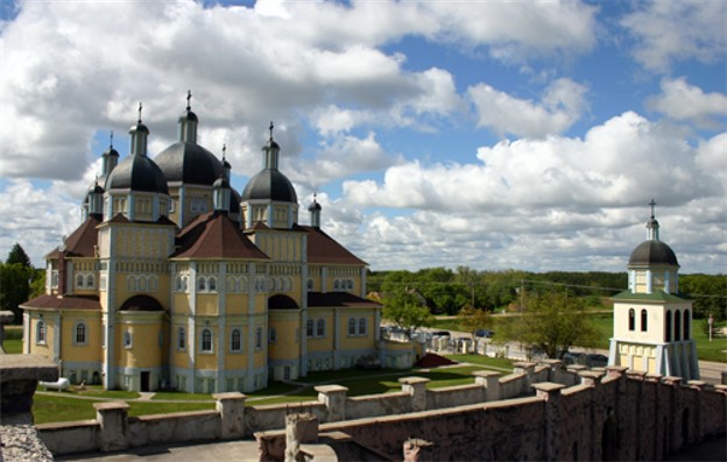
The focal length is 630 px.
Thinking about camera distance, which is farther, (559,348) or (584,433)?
(559,348)

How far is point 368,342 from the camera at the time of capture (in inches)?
1657

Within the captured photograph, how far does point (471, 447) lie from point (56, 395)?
20.6m

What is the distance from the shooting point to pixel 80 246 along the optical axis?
36688 millimetres

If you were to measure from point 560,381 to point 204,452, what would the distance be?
58.7ft

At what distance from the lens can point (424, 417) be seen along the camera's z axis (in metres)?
17.2

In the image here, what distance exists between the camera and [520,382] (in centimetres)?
2427

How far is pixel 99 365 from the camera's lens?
33.7 meters

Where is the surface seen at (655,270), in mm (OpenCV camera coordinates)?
(18179, 2467, 39375)

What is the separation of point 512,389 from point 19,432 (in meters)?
20.5

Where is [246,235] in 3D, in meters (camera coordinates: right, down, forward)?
(-7.08, 0.28, 38.22)

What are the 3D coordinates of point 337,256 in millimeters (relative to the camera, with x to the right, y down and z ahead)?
(-1851, 1809, 44625)

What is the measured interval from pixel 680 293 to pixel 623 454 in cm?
1624

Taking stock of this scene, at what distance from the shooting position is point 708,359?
5641 centimetres

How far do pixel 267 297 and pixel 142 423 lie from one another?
20484 mm

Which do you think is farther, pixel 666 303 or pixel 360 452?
pixel 666 303

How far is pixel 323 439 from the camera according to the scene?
551 inches

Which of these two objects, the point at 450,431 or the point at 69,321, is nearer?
the point at 450,431

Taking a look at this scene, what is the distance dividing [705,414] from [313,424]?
28533 millimetres

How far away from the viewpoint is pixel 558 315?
146 ft

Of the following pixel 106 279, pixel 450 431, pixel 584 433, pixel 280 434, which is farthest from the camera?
pixel 106 279

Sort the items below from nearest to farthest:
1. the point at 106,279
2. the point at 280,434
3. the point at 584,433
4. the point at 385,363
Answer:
the point at 280,434 → the point at 584,433 → the point at 106,279 → the point at 385,363

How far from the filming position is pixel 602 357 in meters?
47.6
